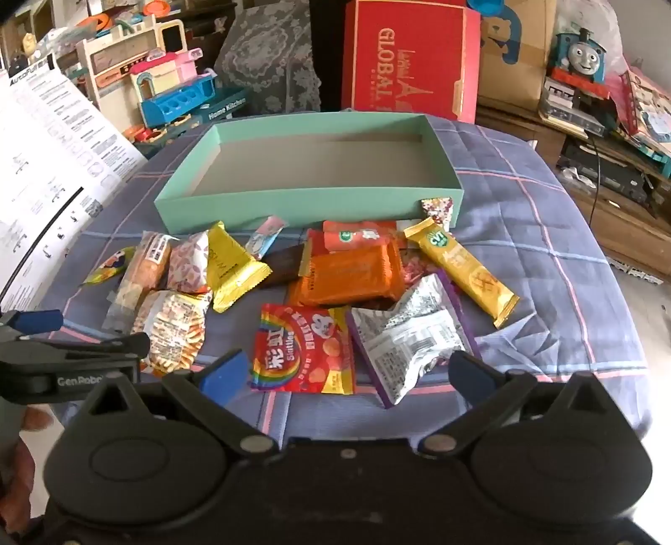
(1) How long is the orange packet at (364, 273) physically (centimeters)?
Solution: 9.8 centimeters
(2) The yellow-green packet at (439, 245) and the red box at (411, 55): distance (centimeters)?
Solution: 59.9 centimeters
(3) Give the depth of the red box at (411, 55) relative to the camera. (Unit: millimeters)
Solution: 617 millimeters
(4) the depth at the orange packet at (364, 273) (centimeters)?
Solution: 29.0 centimeters
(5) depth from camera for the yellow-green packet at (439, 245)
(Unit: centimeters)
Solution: 31.1 centimeters
